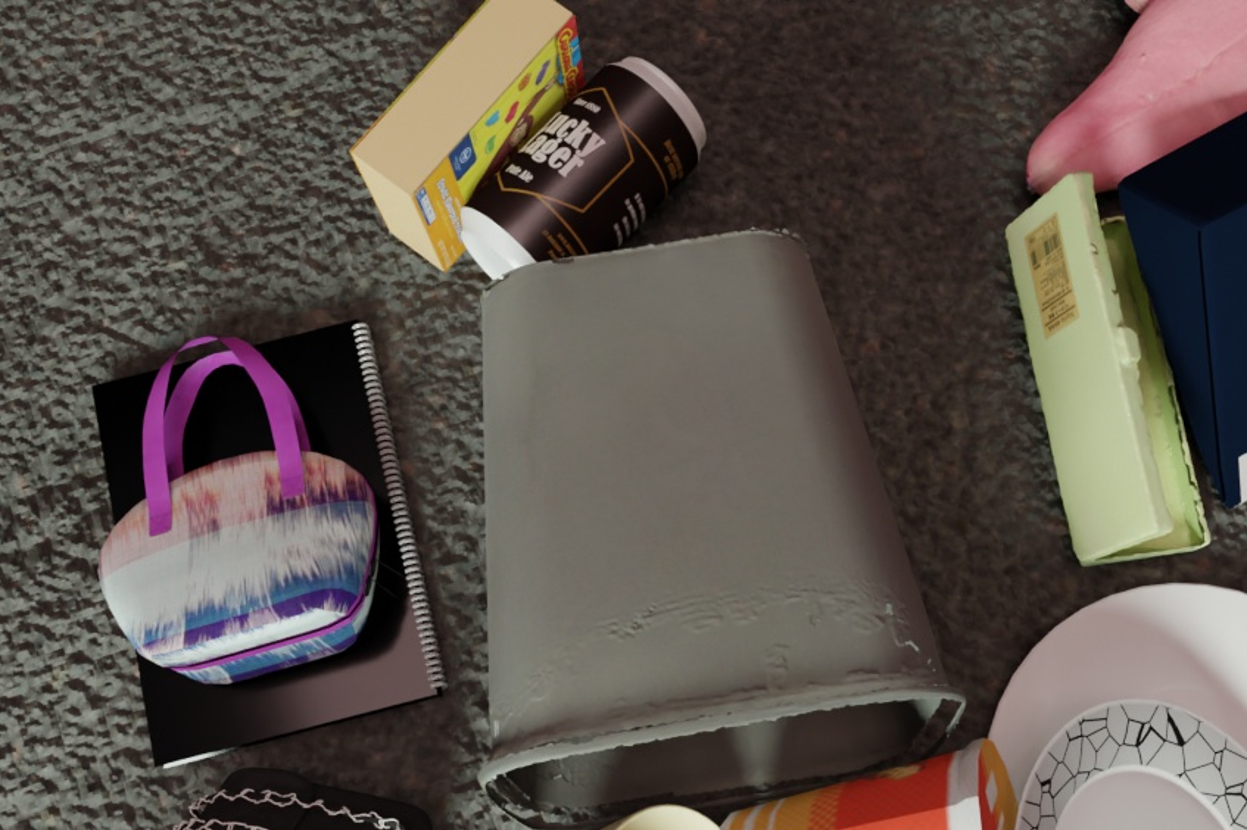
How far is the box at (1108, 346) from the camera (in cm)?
69.3
